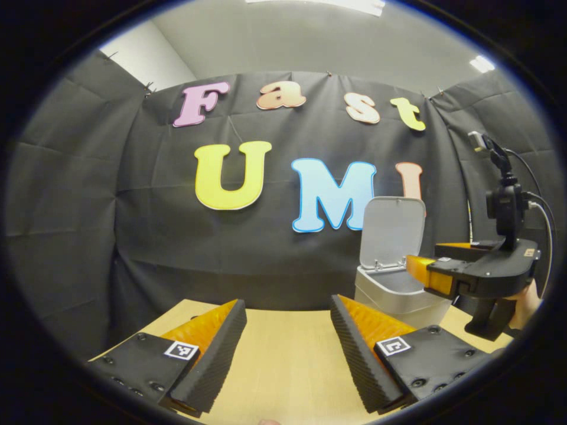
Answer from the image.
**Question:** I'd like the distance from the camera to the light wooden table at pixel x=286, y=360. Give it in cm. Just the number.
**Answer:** 36.5

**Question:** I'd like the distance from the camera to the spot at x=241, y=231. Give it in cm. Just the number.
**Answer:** 70.3

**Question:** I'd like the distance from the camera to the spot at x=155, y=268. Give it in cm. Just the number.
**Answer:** 69.1

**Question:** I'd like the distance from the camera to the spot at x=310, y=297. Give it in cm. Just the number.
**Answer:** 69.9

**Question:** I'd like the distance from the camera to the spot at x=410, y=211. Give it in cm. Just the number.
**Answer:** 44.5

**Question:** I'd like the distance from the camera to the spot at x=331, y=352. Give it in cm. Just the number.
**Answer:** 39.2

